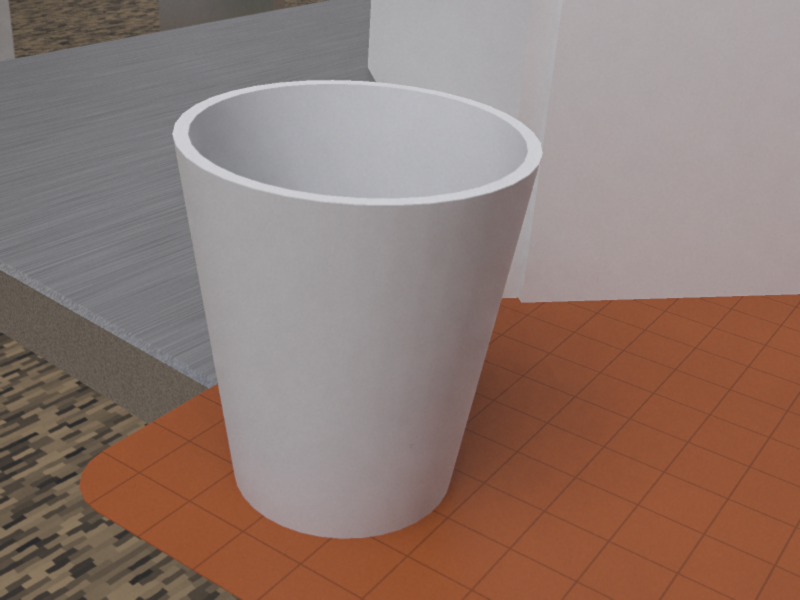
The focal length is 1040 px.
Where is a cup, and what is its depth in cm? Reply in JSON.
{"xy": [350, 286], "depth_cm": 19.3}
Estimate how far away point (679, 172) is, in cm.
32.8
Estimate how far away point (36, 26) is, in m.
4.013
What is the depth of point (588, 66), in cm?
30.6
